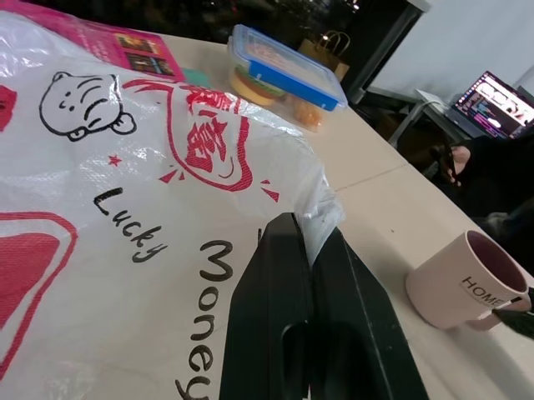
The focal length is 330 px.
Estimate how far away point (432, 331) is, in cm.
36.2
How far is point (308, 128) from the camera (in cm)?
56.3
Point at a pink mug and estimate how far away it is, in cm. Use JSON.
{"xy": [471, 277], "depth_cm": 31.6}
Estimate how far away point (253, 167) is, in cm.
12.0
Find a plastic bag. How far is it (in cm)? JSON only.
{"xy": [142, 183], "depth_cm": 13.1}
